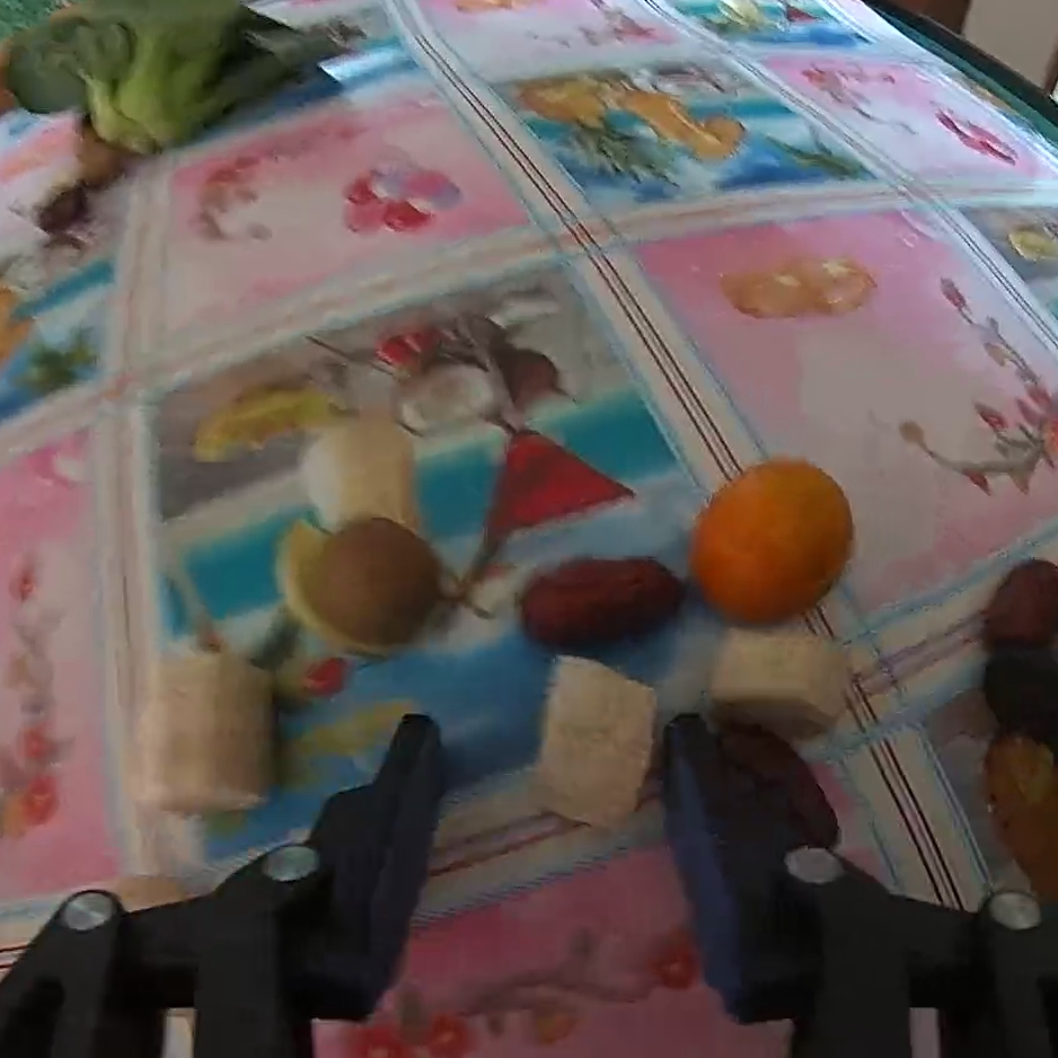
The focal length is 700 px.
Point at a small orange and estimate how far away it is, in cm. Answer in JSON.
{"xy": [770, 544], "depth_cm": 11.3}
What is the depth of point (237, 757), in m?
0.105
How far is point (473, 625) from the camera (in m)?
0.134
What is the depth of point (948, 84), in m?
0.279
